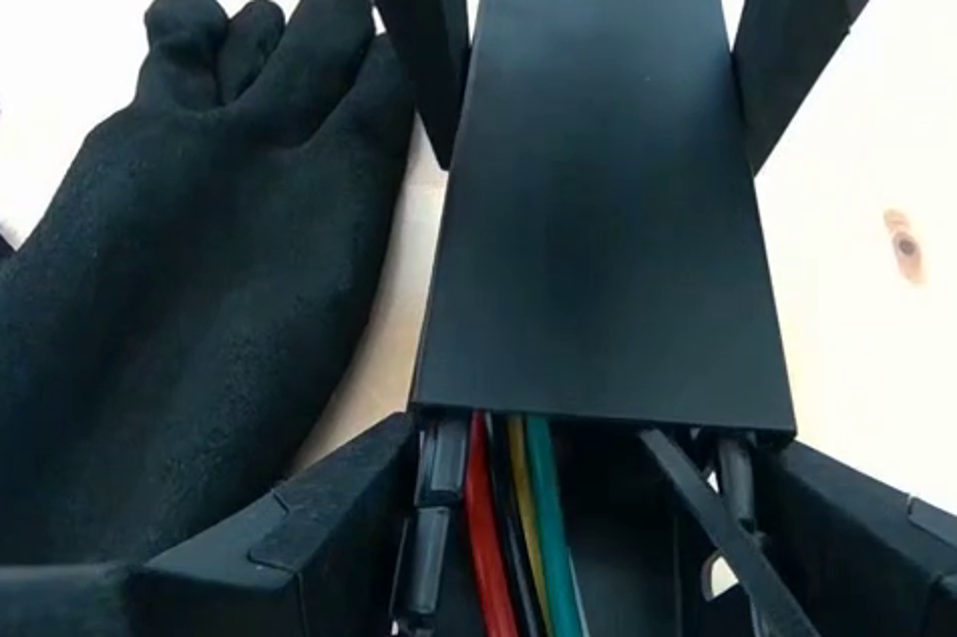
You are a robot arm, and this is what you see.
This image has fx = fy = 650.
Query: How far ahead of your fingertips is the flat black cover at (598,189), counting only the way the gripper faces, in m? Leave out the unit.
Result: 0.012
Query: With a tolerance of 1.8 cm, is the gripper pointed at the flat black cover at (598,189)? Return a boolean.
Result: false
